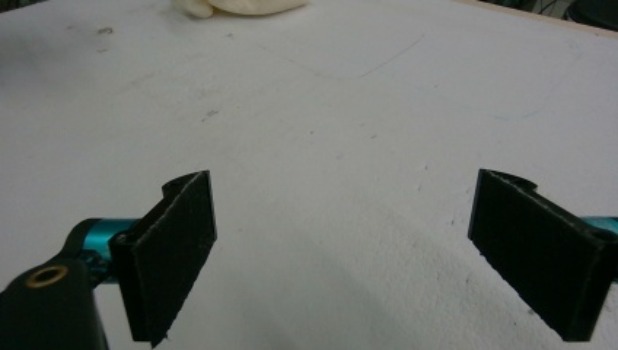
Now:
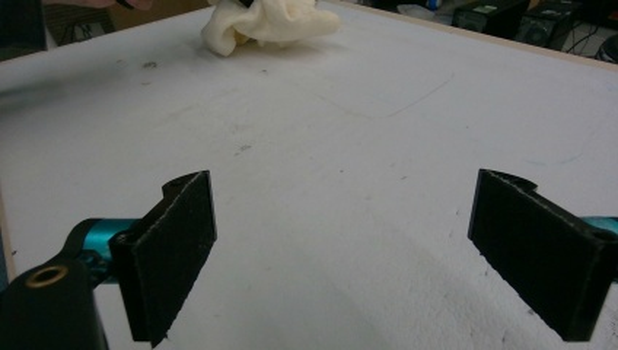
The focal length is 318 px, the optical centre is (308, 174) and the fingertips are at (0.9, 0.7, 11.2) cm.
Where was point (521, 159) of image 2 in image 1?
[487, 115]
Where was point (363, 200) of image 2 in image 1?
[334, 159]
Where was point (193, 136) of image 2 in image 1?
[156, 103]
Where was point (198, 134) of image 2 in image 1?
[162, 102]
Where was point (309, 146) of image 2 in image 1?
[278, 109]
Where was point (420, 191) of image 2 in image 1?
[391, 149]
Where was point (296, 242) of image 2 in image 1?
[267, 203]
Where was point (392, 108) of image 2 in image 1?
[363, 69]
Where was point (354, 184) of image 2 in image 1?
[325, 144]
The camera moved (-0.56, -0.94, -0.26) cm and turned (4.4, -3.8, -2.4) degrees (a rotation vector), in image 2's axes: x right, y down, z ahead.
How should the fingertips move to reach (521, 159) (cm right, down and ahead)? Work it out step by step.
Same point in image 1: (487, 115)
Lens distortion: small
With the camera's turn undone = (487, 115) rotated by (-4.4, 3.8, 2.4) degrees = (516, 146)
Disparity in y = 146 - 159 = -13 px
Pixels from centre = 146 - 174 = -28 px
Depth = (focal length * move down - pixels from centre * move ahead) / disparity = (318 * (-0.94) - (-28) * (-0.26)) / (-13) = (-298.92 - 7.28) / (-13) = -306.2 / (-13) = 23.6 cm
Right of the camera ≈ 16.0 cm
Down from the camera ≈ -1.1 cm
Offset = (right, down, depth) - fingertips = (16.0, -1.1, 23.6) - (0.9, 0.7, 11.2) = (15.1, -1.8, 12.4) cm
Would closing now pinch that exact spot? no
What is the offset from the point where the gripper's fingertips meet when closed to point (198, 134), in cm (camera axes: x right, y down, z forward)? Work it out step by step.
Same point in image 1: (162, 102)
Lens distortion: small, but the parallax is too slight for a reliable depth
Depth by eye ≈ 27.8 cm
Right of the camera = (x - centre x) * depth / focal length = (198 - 308) * 27.8 / 318 = -9.6 cm
Down from the camera = (y - centre y) * depth / focal length = (134 - 174) * 27.8 / 318 = -3.5 cm
Offset = (right, down, depth) - fingertips = (-9.6, -3.5, 27.8) - (0.9, 0.7, 11.2) = (-10.5, -4.2, 16.6) cm
Would closing now pinch that exact spot? no
